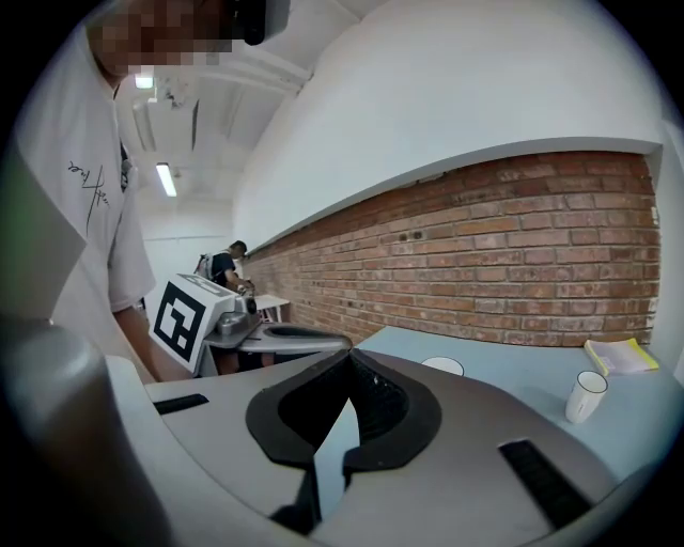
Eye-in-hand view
1. I need the depth offset of the spot at (x=395, y=236) relative to the spot at (x=376, y=178), please. I need it in centimeters.
12.4 centimeters.
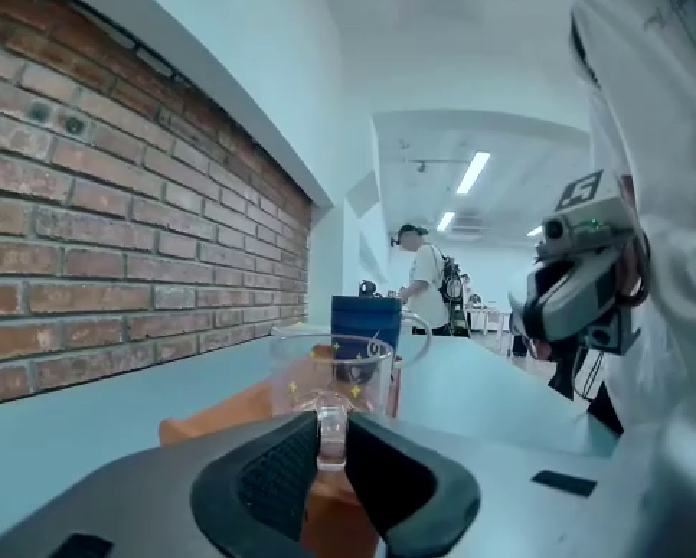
2. I need the depth offset of the spot at (x=324, y=229) relative to the orange tray at (x=205, y=417), please. I need it in centimeters.
106.6 centimeters.
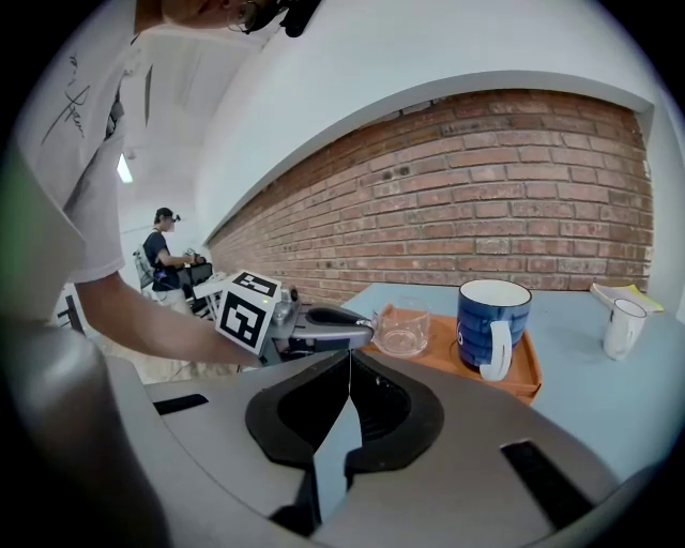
3. I need the depth offset of the spot at (x=257, y=177) relative to the blue mug at (x=492, y=322), please. I need it in centimeters.
73.9 centimeters.
